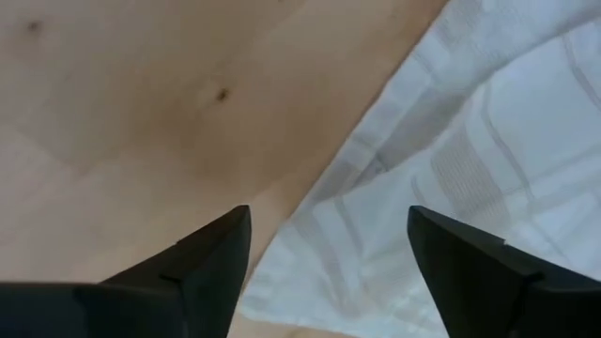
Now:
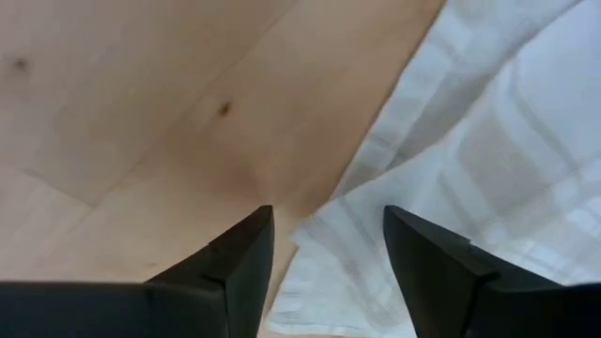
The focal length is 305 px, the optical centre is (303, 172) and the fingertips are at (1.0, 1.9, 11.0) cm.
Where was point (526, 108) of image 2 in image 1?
[492, 128]
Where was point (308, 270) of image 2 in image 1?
[283, 258]
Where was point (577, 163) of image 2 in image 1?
[528, 180]
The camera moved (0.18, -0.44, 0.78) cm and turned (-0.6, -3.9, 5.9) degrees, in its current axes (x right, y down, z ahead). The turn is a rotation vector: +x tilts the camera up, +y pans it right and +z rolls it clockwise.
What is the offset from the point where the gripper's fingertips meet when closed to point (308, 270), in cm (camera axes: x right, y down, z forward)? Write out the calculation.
Same point in image 1: (283, 258)
Lens distortion: small
Without the rotation = (283, 258) rotated by (0.6, 3.9, -5.9) degrees = (313, 255)
Disparity in y = 255 - 270 = -15 px
Pixels from centre = 255 - 172 = 83 px
Depth = (focal length · move down - pixels from centre · move ahead) / disparity = (305 · (-0.44) - 83 · 0.78) / (-15) = (-134.2 - 64.74) / (-15) = -198.94 / (-15) = 13.3 cm
Right of the camera = (x - centre x) · depth / focal length = (308 - 303) · 13.3 / 305 = 0.2 cm
Down from the camera = (y - centre y) · depth / focal length = (270 - 172) · 13.3 / 305 = 4.3 cm
From the fingertips = (right, down, depth) - fingertips = (0.2, 4.3, 13.3) - (1.0, 1.9, 11.0) = (-0.8, 2.4, 2.3) cm
If I closed now, would that point be between the fingertips? no
